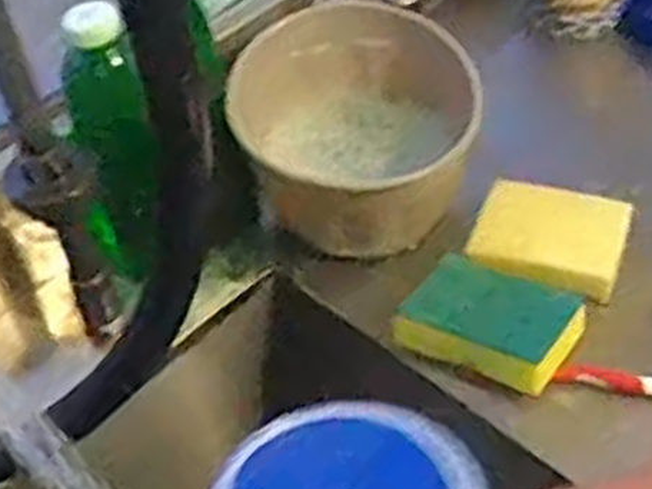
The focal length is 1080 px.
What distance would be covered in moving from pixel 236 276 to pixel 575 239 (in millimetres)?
235

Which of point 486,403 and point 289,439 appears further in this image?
point 486,403

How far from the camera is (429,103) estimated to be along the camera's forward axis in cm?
80.4

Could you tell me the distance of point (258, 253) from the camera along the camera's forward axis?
0.75 metres

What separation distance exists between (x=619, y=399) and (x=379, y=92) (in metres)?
0.30

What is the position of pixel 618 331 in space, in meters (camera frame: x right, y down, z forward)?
(0.210, 0.062, 0.760)

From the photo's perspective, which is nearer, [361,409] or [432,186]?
[361,409]

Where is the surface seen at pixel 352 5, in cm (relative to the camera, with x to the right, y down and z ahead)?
(1.9, -17.2, 77.5)

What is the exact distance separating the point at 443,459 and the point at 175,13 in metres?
0.23

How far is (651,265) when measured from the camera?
0.78 metres

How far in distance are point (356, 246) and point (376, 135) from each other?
96 millimetres

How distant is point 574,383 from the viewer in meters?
0.67

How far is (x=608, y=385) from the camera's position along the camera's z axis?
0.66m

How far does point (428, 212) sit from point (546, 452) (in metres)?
0.18

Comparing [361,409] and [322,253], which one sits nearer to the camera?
[361,409]

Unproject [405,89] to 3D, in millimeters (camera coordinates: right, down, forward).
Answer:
(60, -117, 812)

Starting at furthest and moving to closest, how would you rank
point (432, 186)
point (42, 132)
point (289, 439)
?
point (432, 186)
point (42, 132)
point (289, 439)

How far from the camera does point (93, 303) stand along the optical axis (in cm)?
71.0

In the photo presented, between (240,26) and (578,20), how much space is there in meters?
0.28

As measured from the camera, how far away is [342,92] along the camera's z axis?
81.4 cm

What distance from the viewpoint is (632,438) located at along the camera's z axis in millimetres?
648

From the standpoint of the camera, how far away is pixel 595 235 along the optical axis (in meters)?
0.72

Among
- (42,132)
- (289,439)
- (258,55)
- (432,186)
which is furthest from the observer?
(258,55)
